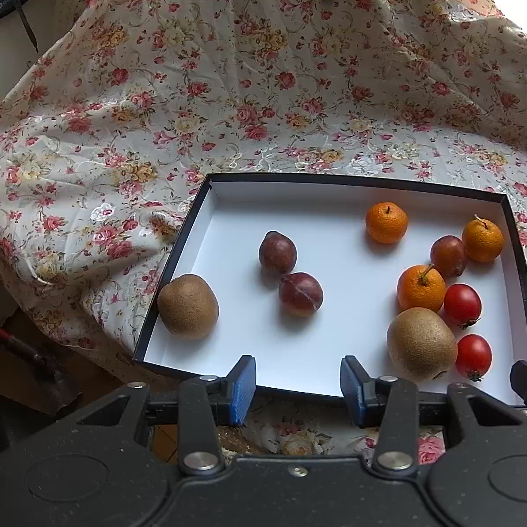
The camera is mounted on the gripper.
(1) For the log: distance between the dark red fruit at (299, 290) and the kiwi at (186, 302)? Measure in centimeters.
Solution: 9.3
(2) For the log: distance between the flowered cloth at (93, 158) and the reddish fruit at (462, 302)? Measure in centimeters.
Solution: 44.5
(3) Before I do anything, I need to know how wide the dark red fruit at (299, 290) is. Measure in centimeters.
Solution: 3.7
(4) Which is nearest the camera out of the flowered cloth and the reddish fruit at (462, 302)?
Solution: reddish fruit
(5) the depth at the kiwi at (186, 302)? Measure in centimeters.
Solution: 25.7
